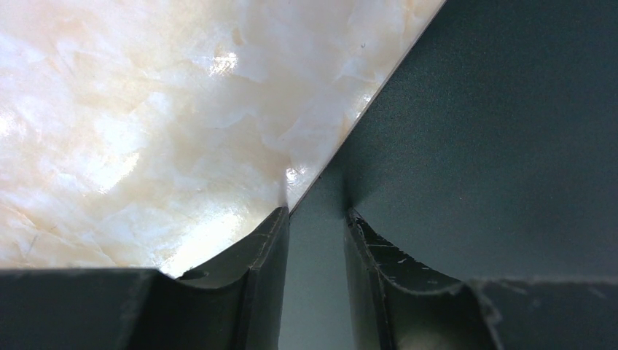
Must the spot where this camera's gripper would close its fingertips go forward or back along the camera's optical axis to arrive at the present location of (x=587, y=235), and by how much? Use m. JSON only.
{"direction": "forward", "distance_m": 0.019}

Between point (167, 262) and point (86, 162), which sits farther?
point (167, 262)

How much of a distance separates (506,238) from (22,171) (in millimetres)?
231

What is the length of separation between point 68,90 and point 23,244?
9.5 centimetres

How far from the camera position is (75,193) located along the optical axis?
13.7 cm

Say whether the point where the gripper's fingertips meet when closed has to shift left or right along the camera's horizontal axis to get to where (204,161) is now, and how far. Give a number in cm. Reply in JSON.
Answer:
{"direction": "left", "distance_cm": 4.6}

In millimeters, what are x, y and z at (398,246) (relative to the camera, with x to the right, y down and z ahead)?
(44, 37, 166)

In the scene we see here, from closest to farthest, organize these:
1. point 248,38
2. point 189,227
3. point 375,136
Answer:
point 248,38
point 375,136
point 189,227

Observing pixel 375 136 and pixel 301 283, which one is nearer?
pixel 375 136

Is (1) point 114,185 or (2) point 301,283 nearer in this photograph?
(1) point 114,185

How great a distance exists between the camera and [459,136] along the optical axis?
0.130m

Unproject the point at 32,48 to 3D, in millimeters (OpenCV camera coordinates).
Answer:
(-93, -42, 103)

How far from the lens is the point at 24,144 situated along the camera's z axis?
4.83 inches

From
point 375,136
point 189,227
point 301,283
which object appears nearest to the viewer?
point 375,136

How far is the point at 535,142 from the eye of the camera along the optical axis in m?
0.133

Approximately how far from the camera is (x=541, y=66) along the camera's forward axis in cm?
11.4

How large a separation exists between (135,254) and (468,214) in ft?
0.558

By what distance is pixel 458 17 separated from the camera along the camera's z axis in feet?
0.342

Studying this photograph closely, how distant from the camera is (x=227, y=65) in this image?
109 mm

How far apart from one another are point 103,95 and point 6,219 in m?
0.087

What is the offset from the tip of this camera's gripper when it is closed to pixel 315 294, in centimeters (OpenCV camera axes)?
(0.0, 5.2, 3.8)

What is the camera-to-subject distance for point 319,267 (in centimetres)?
17.3

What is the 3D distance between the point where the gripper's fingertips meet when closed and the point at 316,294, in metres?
0.064

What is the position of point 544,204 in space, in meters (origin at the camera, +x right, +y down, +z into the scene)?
(0.114, 0.015, 0.154)

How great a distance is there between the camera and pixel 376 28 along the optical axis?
0.105 meters

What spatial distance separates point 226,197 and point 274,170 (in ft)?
0.088

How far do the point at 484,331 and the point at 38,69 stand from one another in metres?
0.144
